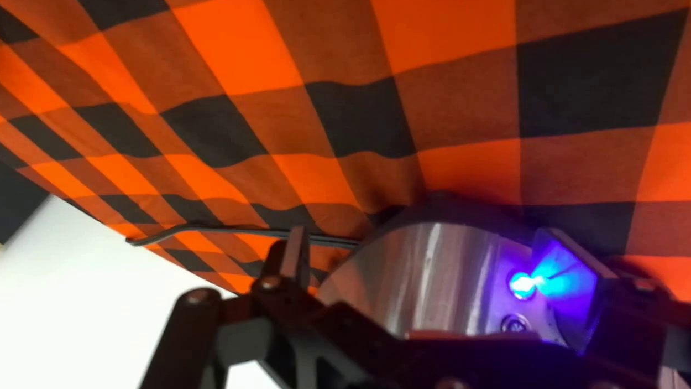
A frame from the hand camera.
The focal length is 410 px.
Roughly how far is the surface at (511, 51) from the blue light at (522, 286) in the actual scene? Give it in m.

around 0.082 m

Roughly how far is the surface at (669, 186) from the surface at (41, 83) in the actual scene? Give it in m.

around 0.287 m

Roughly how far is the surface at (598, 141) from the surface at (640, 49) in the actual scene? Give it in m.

around 0.035 m

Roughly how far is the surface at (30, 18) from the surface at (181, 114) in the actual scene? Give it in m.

around 0.070 m

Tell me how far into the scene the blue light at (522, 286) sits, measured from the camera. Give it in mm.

around 148 mm

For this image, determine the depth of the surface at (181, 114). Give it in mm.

around 196 mm

